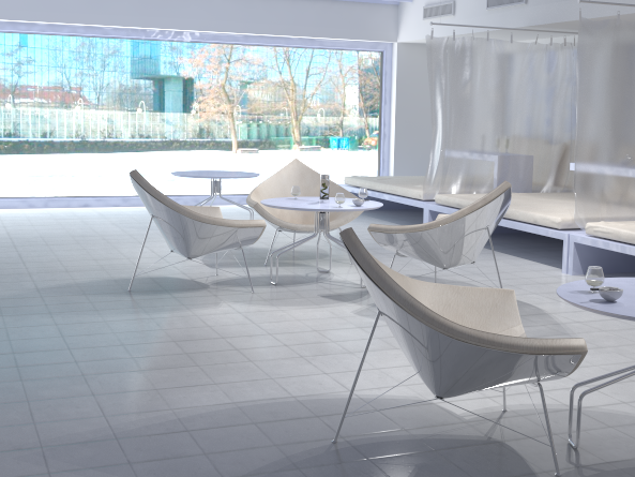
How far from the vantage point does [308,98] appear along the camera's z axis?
1320 centimetres

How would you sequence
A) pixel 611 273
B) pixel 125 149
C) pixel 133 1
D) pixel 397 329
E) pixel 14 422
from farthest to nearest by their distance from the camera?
pixel 125 149, pixel 133 1, pixel 611 273, pixel 14 422, pixel 397 329

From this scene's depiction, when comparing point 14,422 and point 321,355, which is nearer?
point 14,422

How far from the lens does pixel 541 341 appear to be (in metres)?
2.92

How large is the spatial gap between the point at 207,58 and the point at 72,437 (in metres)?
9.77

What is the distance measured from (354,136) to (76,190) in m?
3.94

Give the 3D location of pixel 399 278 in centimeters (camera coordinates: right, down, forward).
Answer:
(32, 15, 363)

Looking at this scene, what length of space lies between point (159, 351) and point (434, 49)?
512cm

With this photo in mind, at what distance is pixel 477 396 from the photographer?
3920 mm

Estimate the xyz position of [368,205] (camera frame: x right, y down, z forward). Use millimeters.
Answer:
(341, -220, 6268)

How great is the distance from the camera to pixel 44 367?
13.9 feet

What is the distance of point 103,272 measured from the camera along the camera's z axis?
6.60m

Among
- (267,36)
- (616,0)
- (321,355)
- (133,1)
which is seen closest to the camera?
(321,355)

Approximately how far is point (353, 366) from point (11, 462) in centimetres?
169

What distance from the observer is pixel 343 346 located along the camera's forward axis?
15.4ft

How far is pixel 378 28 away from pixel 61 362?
26.5 ft

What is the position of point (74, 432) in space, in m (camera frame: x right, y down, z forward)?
(-0.86, 0.68, 3.42)

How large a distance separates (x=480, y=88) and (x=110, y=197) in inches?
173

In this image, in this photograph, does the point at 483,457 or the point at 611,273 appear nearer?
the point at 483,457

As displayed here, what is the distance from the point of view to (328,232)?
6386 millimetres

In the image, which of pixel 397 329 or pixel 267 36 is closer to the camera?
pixel 397 329

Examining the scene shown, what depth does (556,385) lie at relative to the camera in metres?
4.09

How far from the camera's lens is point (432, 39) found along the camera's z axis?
8.72 metres
